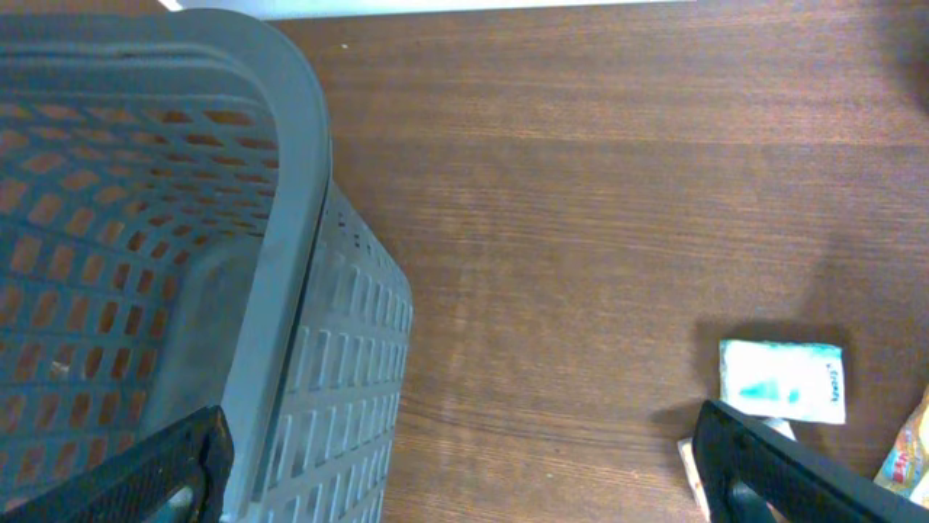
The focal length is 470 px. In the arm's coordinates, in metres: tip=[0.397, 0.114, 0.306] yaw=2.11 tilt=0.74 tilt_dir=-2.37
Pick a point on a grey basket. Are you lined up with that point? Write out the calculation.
Grey basket: pixel (190, 262)
Spot straight below the gripper: (541, 398)
Gap right in the picture ≈ -0.319 m
Gap up in the picture ≈ 0.117 m
Picture right, in the arm's axes = (cos(yaw), sin(yaw)) = (cos(2.11), sin(2.11)) = (-0.513, 0.858)
Picture up, in the arm's axes = (-sin(yaw), cos(yaw)) = (-0.858, -0.513)
Move = gap right × picture right + gap up × picture up = -0.319 × (-0.513, 0.858) + 0.117 × (-0.858, -0.513) = (0.063, -0.334) m
Target = tip + move = (0.397, 0.114) + (0.063, -0.334) = (0.460, -0.220) m
Length of the move = √(0.063² + (-0.334)²) = 0.340 m
Lined up (within 0.02 m)? 0.340 ≥ 0.02, so no
